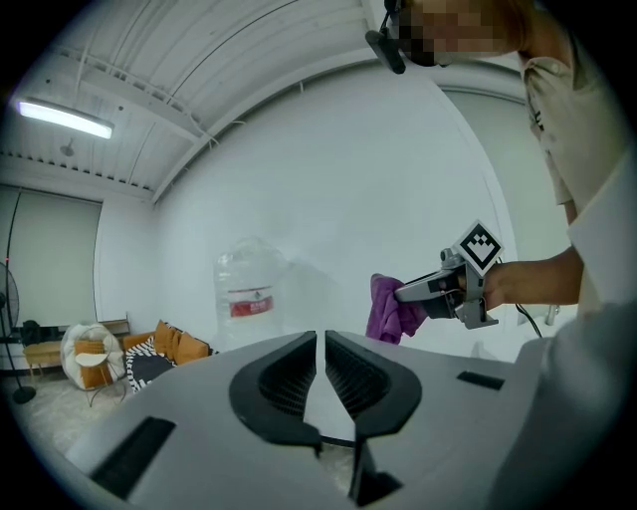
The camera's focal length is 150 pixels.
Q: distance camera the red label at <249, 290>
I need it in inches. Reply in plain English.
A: The red label at <249, 290> sits about 21.0 inches away.
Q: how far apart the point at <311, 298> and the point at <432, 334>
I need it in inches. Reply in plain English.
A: I get 23.2 inches.
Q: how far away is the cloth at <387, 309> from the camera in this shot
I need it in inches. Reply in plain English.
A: Estimated at 8.8 inches.
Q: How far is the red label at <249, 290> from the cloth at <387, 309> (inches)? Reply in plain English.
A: Straight line: 19.2 inches.
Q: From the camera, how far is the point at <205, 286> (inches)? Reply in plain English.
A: About 42.8 inches from the camera.
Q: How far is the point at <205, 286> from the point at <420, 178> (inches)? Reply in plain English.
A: It's about 65.2 inches.
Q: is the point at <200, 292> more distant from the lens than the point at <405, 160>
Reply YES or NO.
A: YES.
